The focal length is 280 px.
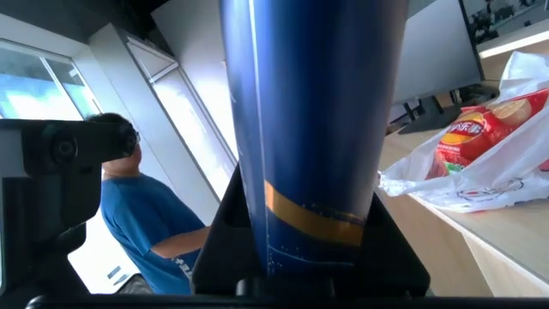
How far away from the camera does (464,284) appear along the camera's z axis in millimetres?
1288

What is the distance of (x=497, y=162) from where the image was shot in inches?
15.56

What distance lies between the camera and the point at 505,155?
39.2cm

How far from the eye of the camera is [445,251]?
1282 millimetres

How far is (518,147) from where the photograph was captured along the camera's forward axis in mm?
387

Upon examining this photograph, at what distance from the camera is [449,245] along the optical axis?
127.5 cm

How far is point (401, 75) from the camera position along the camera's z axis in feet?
3.687
